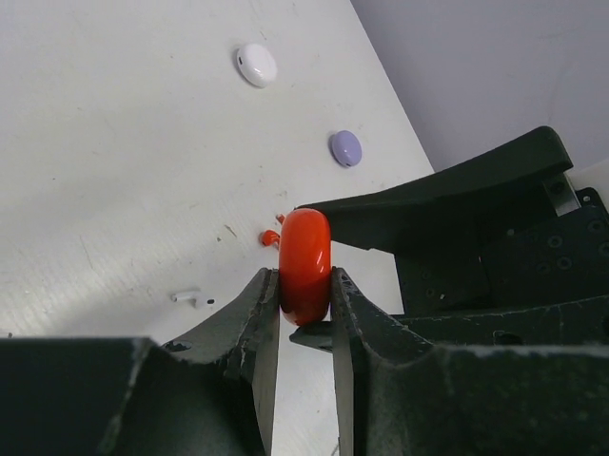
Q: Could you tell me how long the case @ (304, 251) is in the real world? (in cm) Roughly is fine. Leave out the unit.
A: 5
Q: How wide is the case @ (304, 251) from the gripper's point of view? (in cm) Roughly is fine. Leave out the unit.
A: 2
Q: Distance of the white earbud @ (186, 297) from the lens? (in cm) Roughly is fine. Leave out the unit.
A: 29
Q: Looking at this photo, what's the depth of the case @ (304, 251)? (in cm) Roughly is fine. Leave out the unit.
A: 14
